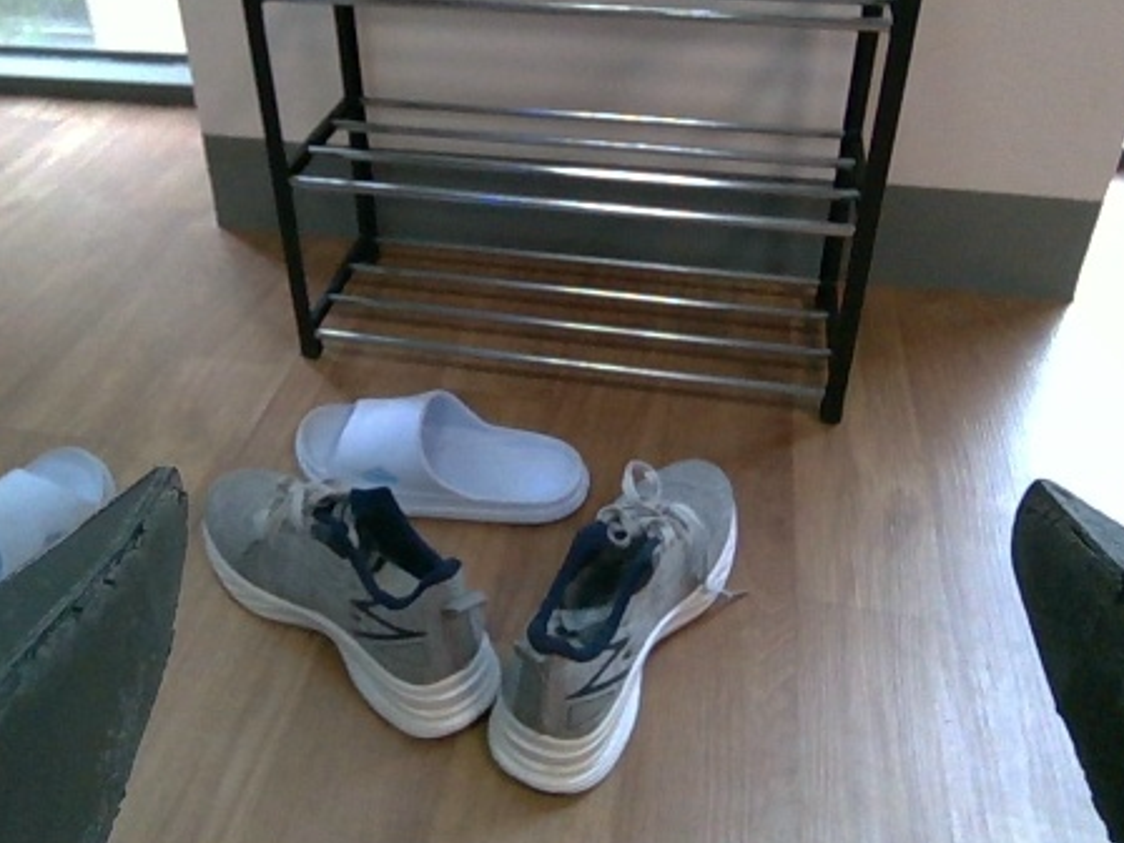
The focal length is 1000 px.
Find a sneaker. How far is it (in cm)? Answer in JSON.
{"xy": [646, 568], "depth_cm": 61.4}
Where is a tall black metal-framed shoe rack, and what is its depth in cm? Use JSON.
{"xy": [766, 332], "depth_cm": 102.0}
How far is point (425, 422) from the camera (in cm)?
82.0
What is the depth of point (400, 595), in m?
0.631
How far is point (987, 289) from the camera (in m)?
1.045
